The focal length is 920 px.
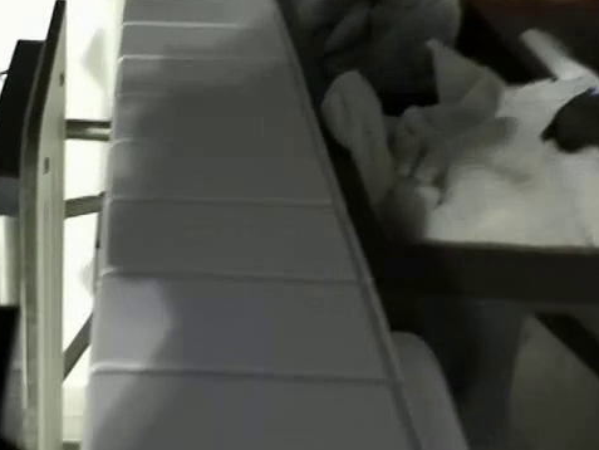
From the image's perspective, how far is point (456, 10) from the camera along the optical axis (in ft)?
2.655

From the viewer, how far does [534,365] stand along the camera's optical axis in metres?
0.169

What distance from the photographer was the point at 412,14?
0.803m

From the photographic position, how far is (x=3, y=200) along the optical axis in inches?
27.05

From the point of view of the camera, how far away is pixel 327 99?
25.98 inches

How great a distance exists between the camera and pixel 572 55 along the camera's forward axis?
0.760m

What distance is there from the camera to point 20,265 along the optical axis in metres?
0.739

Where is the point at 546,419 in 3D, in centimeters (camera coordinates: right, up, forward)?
(4.0, -3.2, 16.3)

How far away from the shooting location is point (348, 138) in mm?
637

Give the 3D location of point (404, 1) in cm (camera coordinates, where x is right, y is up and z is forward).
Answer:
(8.3, 18.5, 80.6)

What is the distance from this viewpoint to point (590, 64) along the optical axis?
0.752 m
